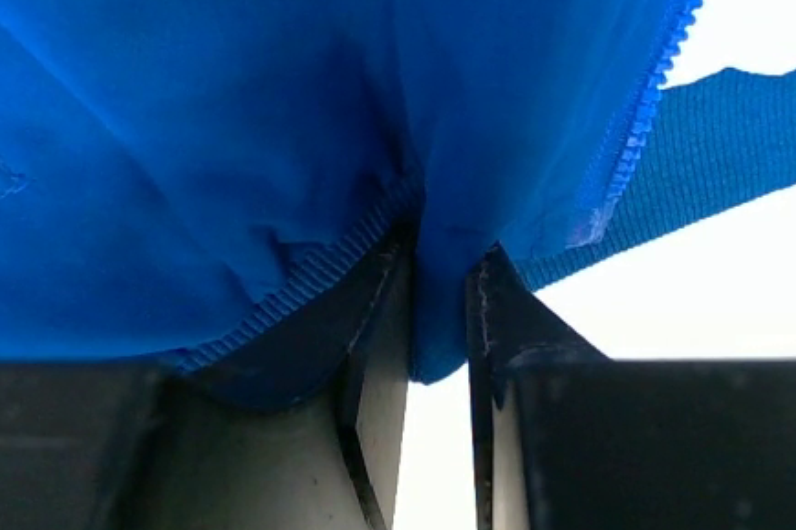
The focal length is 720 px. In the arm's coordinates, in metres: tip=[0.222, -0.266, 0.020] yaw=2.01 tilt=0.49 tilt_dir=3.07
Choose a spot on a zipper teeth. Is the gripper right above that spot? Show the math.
Zipper teeth: at (672, 30)
Spot straight below the gripper: (439, 246)
Error right in the picture ≈ 0.044 m
Error up in the picture ≈ 0.044 m
Picture right, in the arm's axes = (cos(yaw), sin(yaw)) = (cos(2.01), sin(2.01)) = (-0.425, 0.905)
Picture up, in the arm's axes = (-sin(yaw), cos(yaw)) = (-0.905, -0.425)
Move = error right × picture right + error up × picture up = 0.044 × (-0.425, 0.905) + 0.044 × (-0.905, -0.425) = (-0.059, 0.021) m
New position = tip + move = (0.222, -0.266) + (-0.059, 0.021) = (0.163, -0.245) m
Distance to move = √((-0.059)² + 0.021²) = 0.063 m
Lined up (within 0.02 m)? 0.063 ≥ 0.02, so no
